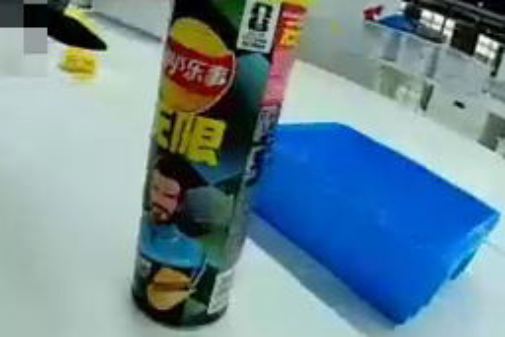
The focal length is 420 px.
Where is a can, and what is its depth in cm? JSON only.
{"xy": [229, 56], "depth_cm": 18.2}
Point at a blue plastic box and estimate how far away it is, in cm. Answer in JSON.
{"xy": [365, 209], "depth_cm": 30.6}
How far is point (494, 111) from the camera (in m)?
2.08
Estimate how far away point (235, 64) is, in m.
0.18
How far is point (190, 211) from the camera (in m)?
0.22
